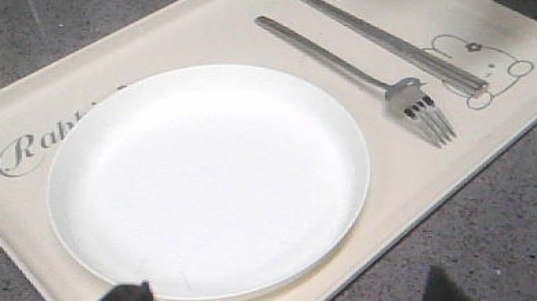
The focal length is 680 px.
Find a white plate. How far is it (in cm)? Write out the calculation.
Position in the image: (210, 181)
Edge pixels: (49, 185), (367, 185)
Size in the image = 367 - 49 = 318 px
True size ~ 18.1 cm
Depth = focal length * true size / size in the image = 680 * 18.1 / 318 = 38.7 cm
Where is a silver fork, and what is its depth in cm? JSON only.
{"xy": [406, 98], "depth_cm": 43.6}
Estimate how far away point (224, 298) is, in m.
0.340
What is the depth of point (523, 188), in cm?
40.1
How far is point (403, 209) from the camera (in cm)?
39.0
